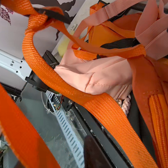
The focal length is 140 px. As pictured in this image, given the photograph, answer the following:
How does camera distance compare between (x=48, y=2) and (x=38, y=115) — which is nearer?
(x=38, y=115)

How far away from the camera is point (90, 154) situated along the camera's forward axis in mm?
78

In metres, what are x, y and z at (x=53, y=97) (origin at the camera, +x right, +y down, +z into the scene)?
(-0.125, 0.049, 0.557)

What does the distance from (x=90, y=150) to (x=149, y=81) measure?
14.6 cm

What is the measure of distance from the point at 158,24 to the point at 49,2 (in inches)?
22.41

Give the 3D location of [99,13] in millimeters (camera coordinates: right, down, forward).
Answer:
(44, -200, 408)

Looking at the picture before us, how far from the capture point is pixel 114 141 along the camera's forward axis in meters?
0.352

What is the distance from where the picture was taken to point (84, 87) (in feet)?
0.907

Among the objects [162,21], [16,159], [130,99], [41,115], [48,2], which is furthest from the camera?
[48,2]

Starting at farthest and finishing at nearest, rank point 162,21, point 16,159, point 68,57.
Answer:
point 68,57 > point 162,21 > point 16,159

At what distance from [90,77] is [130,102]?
10.8cm

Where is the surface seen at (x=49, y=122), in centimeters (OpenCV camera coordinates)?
(-13.5, 13.4, 52.6)

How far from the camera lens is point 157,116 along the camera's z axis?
0.183m

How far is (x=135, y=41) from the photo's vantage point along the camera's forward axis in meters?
0.349

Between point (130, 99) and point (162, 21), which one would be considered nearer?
point (162, 21)

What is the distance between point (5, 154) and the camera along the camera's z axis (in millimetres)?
650

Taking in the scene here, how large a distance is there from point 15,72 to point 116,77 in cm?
31.6

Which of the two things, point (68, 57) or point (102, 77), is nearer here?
point (102, 77)

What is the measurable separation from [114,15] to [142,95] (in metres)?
0.308

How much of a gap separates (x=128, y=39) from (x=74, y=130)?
0.285 m

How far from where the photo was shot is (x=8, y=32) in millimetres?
617

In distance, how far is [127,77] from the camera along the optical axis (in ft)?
0.916

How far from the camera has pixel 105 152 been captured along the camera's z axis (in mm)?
93
